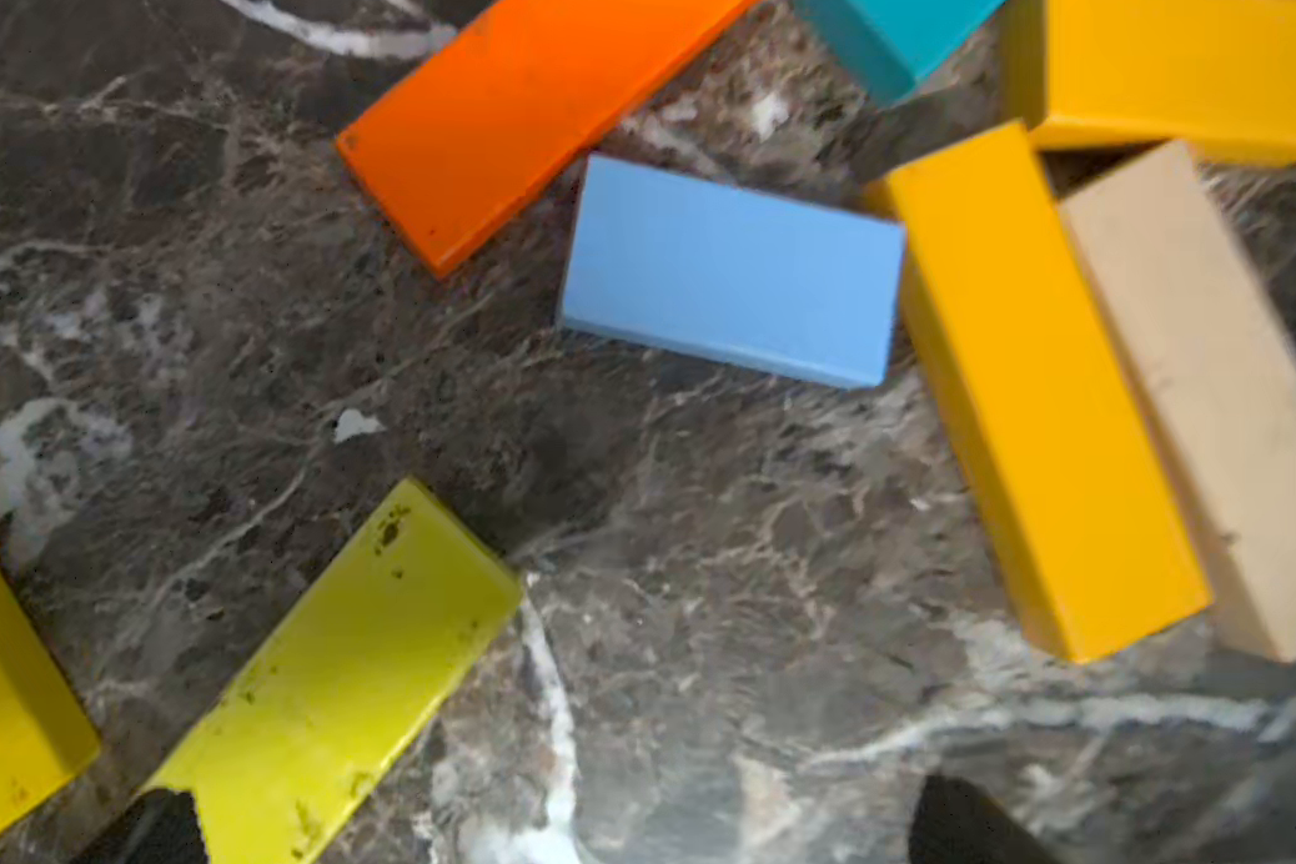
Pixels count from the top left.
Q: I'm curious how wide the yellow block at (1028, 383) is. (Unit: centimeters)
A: 3.2 cm
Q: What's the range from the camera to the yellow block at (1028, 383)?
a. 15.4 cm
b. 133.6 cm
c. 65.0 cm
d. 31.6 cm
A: a.
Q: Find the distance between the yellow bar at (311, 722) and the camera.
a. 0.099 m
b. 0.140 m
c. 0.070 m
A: b.
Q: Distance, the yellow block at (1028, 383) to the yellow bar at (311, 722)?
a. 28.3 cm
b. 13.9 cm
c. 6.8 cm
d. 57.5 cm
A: b.
